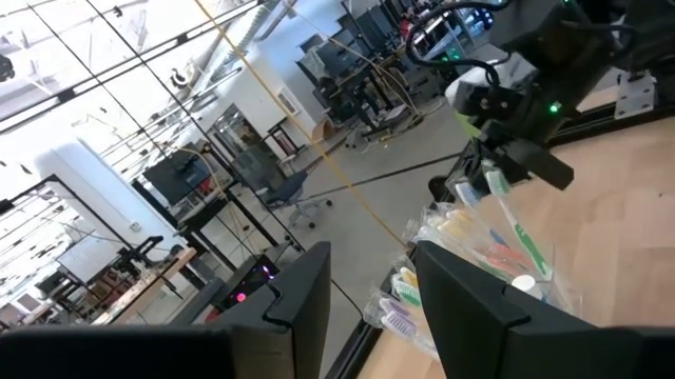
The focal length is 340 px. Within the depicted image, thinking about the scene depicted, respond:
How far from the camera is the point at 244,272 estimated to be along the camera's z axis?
2.461 meters

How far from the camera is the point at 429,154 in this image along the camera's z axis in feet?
10.940

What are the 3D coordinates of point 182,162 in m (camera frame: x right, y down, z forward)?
(-1.348, -0.259, 2.915)

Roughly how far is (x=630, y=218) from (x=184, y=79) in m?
5.271

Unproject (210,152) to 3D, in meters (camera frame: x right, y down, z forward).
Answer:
(-1.145, -0.359, 3.004)

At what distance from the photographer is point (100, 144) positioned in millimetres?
3963

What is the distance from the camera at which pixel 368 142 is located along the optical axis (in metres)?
5.070

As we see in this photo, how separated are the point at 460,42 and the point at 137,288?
16.216ft

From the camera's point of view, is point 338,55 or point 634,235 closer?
point 634,235

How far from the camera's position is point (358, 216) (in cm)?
319.1

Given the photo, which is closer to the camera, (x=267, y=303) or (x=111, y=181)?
(x=267, y=303)

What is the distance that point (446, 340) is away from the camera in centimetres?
8.2

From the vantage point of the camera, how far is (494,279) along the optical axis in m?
0.076

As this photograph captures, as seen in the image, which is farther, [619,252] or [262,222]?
[262,222]

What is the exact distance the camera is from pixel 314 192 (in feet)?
14.952

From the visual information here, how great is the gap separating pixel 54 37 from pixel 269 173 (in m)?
2.538

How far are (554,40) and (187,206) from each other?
319.6 centimetres
